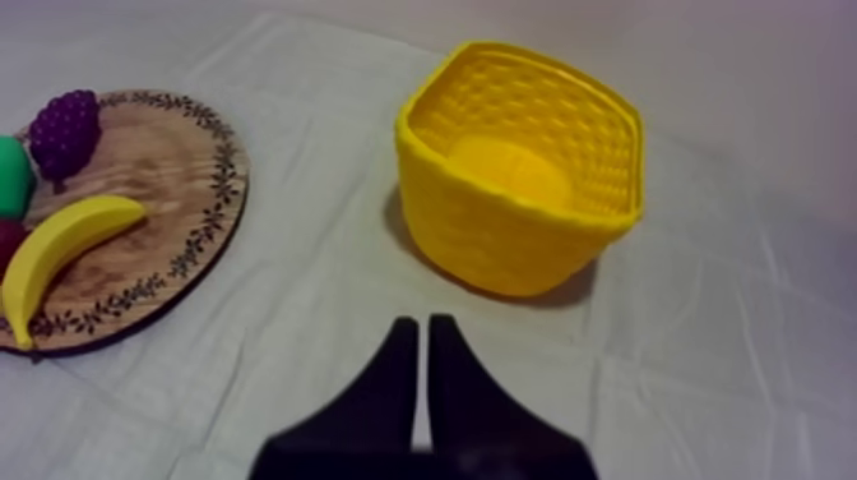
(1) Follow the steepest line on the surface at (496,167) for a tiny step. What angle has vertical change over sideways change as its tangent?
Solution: 5°
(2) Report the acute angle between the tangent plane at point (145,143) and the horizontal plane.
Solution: 6°
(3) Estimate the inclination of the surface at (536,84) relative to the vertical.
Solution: 6°
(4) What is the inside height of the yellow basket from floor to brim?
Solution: 10.7 centimetres
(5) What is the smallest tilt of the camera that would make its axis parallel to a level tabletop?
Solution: 48°
